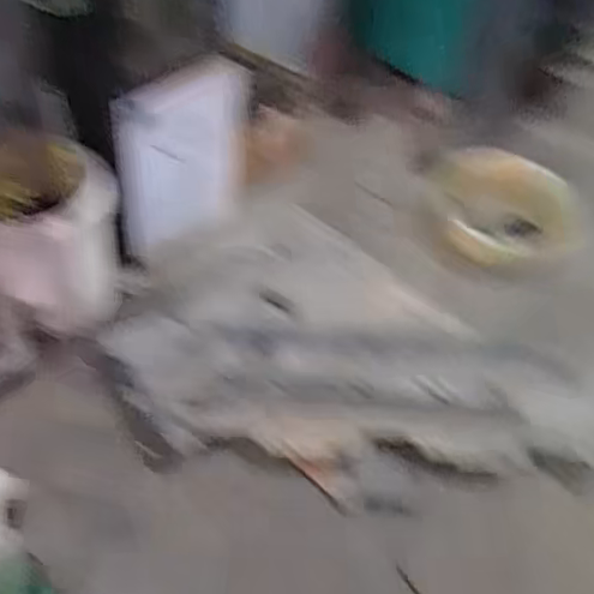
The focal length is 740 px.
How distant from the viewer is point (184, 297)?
6.003 feet

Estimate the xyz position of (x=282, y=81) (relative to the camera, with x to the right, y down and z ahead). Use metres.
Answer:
(-0.039, -0.579, 2.003)

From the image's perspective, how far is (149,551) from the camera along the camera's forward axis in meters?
1.495

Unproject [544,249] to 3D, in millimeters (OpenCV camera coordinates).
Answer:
(672, -130, 2006)

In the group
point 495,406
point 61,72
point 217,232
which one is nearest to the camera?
point 61,72

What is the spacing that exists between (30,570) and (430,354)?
3.255ft

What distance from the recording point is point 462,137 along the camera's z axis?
227.3 centimetres

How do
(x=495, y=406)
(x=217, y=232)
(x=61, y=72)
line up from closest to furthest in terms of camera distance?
(x=61, y=72) → (x=495, y=406) → (x=217, y=232)

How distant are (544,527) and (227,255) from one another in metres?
1.033

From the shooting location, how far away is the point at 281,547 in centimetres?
152.1

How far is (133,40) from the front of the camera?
143.4 centimetres

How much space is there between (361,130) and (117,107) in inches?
34.68

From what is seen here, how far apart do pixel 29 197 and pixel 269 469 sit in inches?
31.06

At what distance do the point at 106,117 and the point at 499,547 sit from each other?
138.8 centimetres

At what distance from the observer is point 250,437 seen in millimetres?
1579

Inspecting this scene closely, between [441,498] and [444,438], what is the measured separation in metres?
0.280

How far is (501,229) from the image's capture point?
79.39 inches

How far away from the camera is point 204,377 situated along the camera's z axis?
1.647 m

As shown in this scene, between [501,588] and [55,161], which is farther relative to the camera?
[501,588]

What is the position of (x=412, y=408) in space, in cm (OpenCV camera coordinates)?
(26.0, 25.3, 165.2)

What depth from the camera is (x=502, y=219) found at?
2039mm

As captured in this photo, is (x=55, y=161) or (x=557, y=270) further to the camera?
(x=557, y=270)

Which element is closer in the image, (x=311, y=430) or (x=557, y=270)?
(x=311, y=430)
